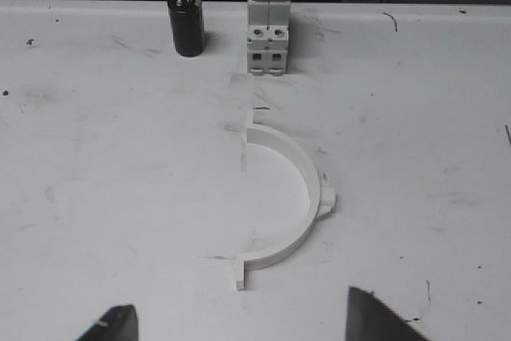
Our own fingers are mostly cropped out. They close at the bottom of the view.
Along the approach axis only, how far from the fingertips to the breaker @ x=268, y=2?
32.9 centimetres.
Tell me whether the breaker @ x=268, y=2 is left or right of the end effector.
That's right.
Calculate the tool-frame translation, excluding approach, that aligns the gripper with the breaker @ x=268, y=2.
It's 2.1 centimetres right and 9.0 centimetres up in the gripper's frame.
